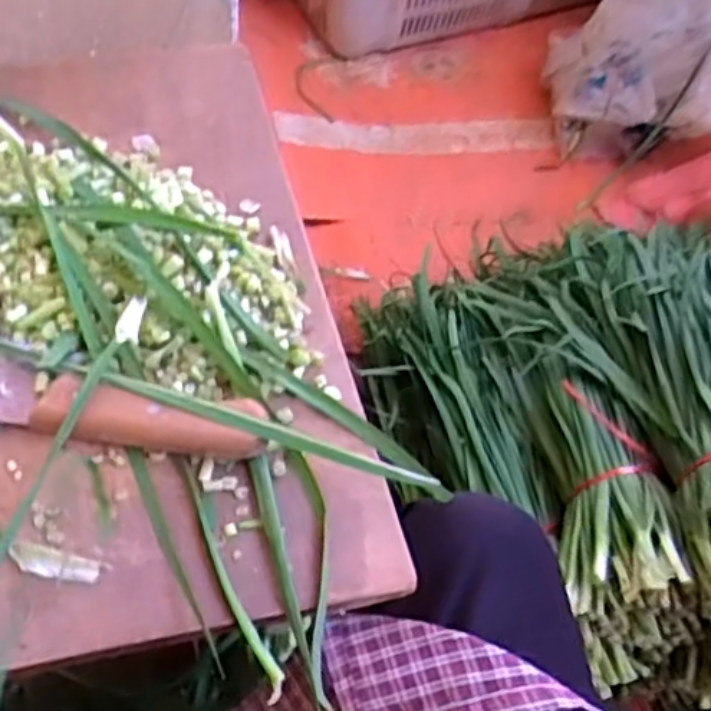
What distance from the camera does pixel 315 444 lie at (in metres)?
0.416

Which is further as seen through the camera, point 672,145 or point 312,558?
point 672,145

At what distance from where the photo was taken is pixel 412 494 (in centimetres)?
45.0

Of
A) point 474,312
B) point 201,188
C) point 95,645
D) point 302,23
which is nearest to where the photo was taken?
point 95,645

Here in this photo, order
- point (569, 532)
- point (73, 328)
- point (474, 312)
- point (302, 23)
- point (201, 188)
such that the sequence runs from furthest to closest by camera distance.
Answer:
point (302, 23)
point (474, 312)
point (569, 532)
point (201, 188)
point (73, 328)

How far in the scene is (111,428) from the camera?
1.392 feet

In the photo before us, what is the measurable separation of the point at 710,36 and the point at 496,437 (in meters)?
0.589

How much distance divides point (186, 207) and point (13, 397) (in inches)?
6.26

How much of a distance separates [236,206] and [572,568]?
365mm

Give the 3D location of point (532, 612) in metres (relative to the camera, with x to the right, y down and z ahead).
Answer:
(0.094, 0.138, 0.442)

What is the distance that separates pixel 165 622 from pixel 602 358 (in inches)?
19.19

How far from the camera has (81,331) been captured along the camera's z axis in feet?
1.504

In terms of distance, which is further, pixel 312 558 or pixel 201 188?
pixel 201 188

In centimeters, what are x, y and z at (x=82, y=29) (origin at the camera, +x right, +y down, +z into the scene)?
(-22.8, -27.0, 71.1)

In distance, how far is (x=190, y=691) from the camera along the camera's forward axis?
0.681 meters

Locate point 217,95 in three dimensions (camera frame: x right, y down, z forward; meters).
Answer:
(-0.098, -0.181, 0.602)

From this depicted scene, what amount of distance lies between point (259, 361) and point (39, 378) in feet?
0.389

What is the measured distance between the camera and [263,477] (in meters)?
0.426

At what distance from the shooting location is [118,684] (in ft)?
2.218

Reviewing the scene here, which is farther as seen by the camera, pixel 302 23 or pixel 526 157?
pixel 302 23

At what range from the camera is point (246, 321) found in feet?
1.539

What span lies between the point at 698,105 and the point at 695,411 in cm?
55.0

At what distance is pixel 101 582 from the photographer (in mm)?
389
